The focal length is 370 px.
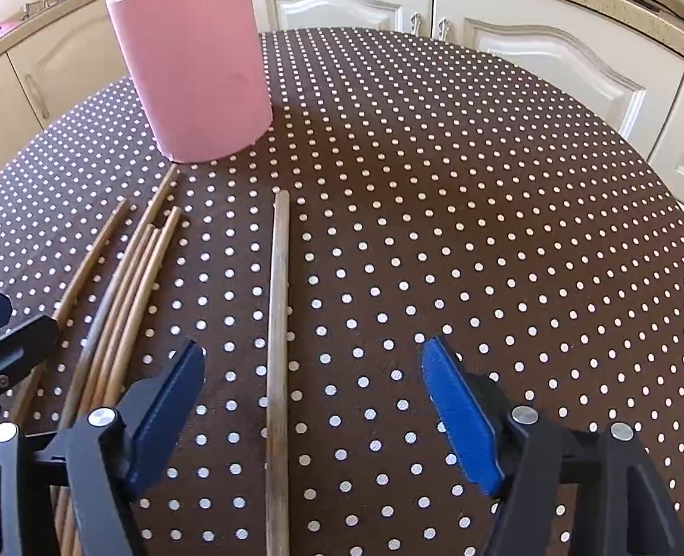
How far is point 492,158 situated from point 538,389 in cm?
13.6

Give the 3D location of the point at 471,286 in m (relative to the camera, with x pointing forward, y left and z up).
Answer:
(0.150, -0.055, -0.004)

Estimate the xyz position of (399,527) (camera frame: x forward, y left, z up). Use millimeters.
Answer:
(99, -20, -82)

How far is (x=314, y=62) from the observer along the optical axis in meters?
0.277

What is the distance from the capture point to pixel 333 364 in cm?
13.3

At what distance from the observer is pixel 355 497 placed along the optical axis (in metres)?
0.106

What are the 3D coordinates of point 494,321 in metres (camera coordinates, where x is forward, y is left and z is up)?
(0.140, -0.063, -0.019)

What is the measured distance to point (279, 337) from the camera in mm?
137

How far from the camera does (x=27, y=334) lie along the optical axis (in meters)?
0.106

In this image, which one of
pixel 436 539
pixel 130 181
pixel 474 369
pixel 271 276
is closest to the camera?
pixel 436 539

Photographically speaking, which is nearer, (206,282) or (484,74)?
(206,282)

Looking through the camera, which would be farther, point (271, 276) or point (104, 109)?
point (104, 109)

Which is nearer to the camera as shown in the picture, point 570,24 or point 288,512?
point 288,512

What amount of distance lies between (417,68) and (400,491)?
0.295m

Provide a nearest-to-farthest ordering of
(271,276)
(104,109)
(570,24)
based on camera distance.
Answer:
(271,276)
(104,109)
(570,24)

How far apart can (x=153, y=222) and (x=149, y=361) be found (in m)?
0.080

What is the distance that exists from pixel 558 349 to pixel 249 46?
21.6 centimetres

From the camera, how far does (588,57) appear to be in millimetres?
368

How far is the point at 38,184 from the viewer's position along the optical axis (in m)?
0.205

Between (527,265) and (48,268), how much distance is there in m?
0.251

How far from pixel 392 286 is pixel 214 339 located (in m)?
0.076

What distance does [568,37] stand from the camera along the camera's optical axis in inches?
14.33

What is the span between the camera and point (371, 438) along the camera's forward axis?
117 mm
